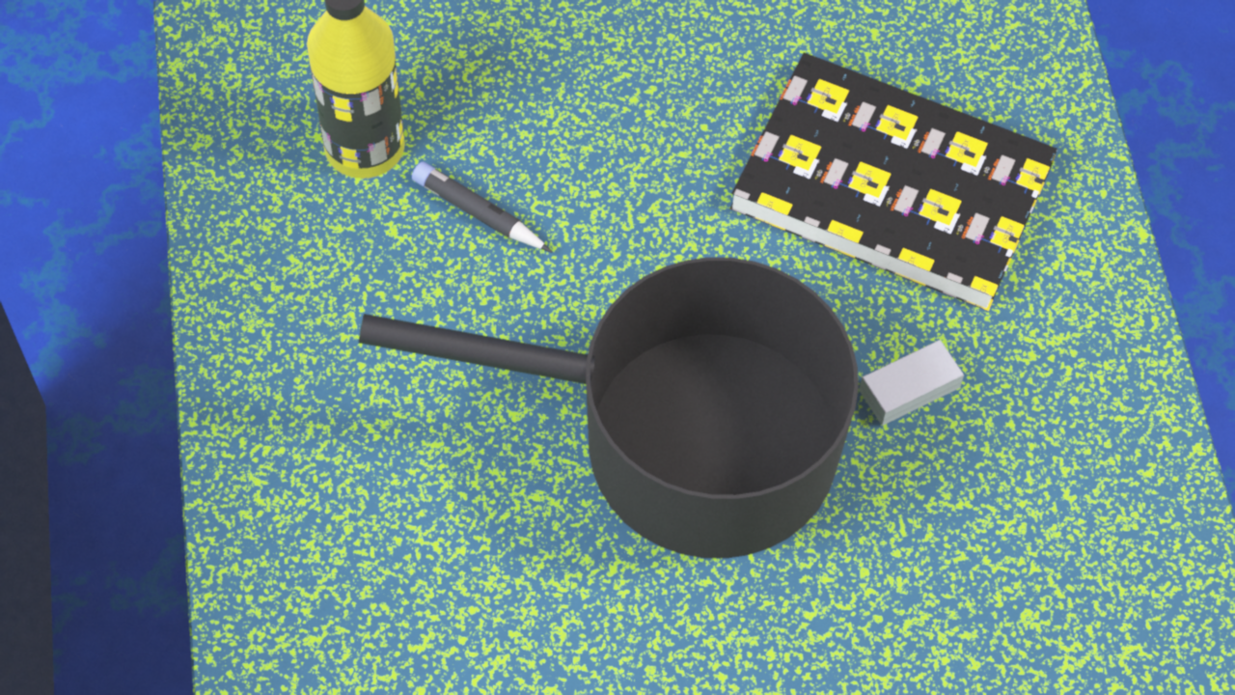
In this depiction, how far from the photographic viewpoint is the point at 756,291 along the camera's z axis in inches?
71.05

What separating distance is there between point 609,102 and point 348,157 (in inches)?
8.92

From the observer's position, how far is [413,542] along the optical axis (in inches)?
70.37

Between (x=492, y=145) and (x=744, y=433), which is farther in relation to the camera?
(x=492, y=145)

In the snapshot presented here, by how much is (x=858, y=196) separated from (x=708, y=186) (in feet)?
0.407

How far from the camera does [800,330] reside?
181.6 centimetres

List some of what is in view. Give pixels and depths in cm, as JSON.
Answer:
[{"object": "block", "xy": [911, 382], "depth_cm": 183.3}, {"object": "bottle", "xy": [356, 89], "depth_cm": 182.7}]

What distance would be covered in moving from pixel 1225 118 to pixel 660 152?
3.784 feet

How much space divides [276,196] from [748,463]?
0.449 metres

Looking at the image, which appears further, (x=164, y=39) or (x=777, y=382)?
(x=164, y=39)

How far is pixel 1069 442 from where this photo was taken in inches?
72.35

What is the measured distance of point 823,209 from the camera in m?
1.905

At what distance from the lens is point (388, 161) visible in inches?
76.07

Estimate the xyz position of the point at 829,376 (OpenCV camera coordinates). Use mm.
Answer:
(163, 23, 1813)

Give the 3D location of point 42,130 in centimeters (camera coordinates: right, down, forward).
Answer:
(-68.7, -25.9, 282.4)

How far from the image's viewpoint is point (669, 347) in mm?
1866

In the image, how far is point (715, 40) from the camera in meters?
2.012

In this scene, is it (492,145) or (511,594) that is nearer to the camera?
(511,594)
